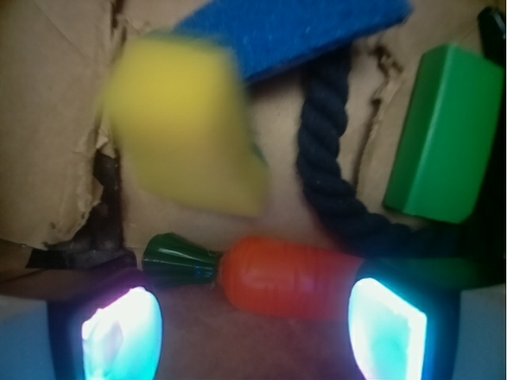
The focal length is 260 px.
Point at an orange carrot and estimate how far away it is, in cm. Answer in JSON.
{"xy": [289, 278], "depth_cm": 9.2}
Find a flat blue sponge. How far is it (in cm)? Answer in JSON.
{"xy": [292, 31], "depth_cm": 7.4}
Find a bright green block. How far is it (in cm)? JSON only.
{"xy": [440, 135], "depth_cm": 8.5}
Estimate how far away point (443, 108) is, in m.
0.083
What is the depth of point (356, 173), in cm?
10.5
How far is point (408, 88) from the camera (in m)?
0.096
